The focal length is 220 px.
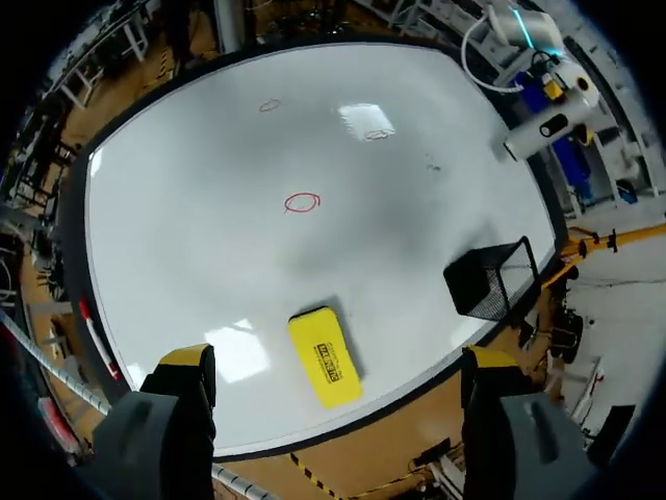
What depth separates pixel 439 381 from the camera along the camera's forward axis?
251 millimetres

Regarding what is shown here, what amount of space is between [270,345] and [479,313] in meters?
0.25

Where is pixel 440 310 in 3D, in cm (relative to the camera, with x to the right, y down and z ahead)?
(13.3, 7.2, 25.7)

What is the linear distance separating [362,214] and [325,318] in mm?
125

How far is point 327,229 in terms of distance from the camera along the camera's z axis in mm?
243

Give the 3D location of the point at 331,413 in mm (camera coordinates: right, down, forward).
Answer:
(-9, 195, 221)

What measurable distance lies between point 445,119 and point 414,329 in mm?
349

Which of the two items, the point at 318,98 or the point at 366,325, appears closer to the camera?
the point at 366,325

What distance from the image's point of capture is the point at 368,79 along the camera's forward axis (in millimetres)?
282

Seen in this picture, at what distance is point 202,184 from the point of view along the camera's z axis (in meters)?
0.22

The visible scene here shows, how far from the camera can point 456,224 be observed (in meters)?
0.28

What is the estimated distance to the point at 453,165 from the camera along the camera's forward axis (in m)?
0.29

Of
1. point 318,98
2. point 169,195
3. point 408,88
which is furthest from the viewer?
point 408,88

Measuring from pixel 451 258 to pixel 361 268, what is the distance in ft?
0.42

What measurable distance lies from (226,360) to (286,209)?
7.42 inches

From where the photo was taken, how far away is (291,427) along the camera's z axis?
21.0cm

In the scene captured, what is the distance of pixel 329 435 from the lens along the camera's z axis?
0.724 feet

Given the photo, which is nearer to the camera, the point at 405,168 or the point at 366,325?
the point at 366,325

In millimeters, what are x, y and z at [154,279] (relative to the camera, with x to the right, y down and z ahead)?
(-228, 30, 200)

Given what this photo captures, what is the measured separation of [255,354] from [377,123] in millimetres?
339

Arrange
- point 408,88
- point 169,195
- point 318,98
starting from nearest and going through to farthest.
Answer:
1. point 169,195
2. point 318,98
3. point 408,88

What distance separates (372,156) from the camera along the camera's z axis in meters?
0.26

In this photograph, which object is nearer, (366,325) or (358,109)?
(366,325)
